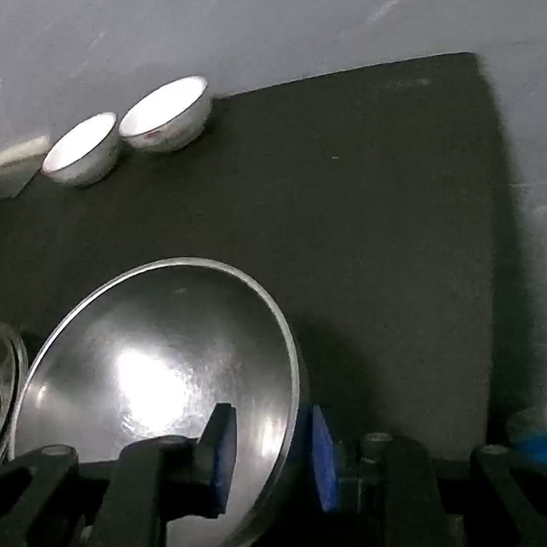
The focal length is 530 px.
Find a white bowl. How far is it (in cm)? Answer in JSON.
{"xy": [174, 129], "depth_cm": 38.8}
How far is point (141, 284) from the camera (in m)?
0.208
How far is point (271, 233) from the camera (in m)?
0.304
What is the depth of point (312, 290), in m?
0.263
